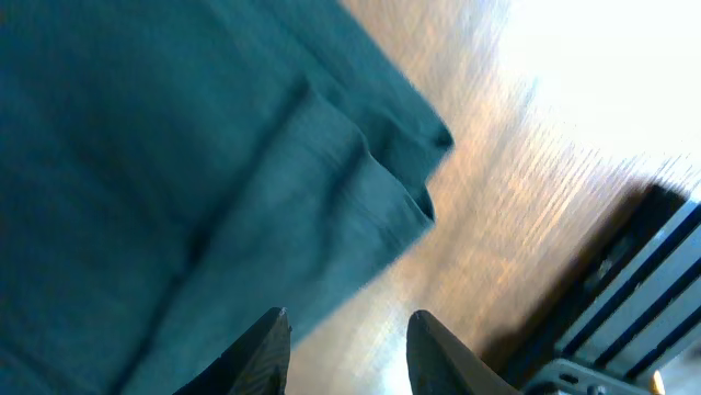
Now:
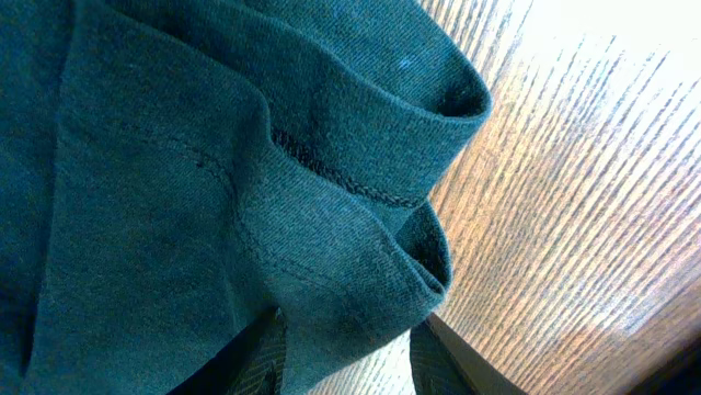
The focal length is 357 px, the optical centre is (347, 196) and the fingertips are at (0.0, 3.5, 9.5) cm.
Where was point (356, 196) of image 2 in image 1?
[399, 181]
